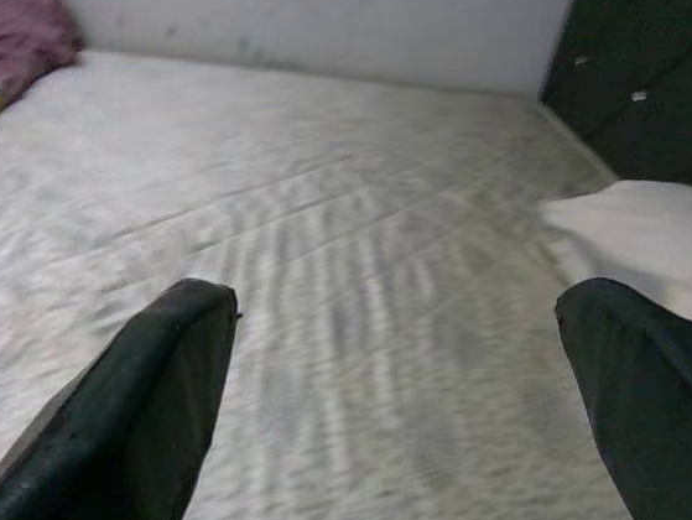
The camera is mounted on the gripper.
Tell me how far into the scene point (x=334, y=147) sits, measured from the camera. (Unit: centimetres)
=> Approximately 101.0 cm.
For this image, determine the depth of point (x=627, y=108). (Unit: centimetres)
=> Maybe 104.6 cm.
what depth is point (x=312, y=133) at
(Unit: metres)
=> Somewhere near 1.058 m.
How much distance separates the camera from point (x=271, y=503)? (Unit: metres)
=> Roughly 0.433 m from the viewpoint.
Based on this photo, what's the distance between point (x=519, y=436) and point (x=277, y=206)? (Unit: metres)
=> It comes to 0.494 m.
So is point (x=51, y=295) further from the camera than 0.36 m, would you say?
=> yes
